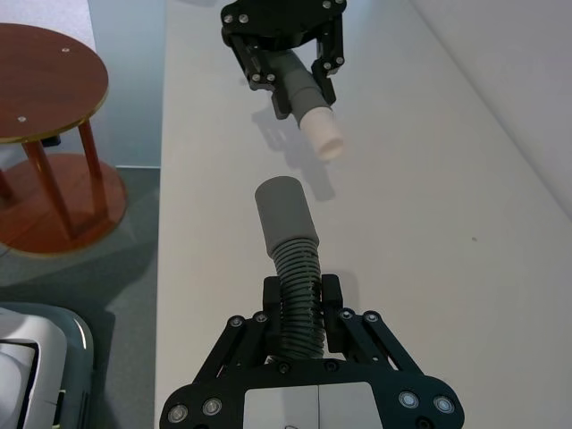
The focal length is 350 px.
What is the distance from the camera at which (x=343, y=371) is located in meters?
0.11

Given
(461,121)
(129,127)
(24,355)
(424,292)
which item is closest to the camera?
(424,292)

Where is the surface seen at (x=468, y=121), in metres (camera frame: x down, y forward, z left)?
(-0.124, 0.461, -0.240)

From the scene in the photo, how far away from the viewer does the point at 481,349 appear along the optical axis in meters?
0.30

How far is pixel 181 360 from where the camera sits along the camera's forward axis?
246mm

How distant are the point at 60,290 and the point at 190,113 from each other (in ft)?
2.74

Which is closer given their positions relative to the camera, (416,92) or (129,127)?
(416,92)

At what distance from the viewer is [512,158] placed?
0.44 m

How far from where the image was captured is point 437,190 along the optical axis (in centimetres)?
38.3

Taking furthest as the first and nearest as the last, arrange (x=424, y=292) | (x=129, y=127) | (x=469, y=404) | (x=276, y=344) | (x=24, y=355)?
(x=129, y=127) → (x=24, y=355) → (x=424, y=292) → (x=469, y=404) → (x=276, y=344)

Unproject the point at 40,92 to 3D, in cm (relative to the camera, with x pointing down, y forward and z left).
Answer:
(-26.8, 76.1, 54.1)

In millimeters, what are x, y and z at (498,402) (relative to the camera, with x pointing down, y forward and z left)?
(150, 277, -168)

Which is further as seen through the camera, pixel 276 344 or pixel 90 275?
pixel 90 275

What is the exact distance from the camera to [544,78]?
43.7 cm

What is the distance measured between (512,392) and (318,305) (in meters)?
0.23

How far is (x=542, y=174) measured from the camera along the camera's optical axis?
437 mm

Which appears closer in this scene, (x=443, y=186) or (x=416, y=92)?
(x=443, y=186)

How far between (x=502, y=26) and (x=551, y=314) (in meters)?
0.39

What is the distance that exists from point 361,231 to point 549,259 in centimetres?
20.1

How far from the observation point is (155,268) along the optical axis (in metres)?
1.02

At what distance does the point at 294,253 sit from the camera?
0.538 ft

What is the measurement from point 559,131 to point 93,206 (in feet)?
3.76

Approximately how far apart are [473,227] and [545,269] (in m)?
0.08
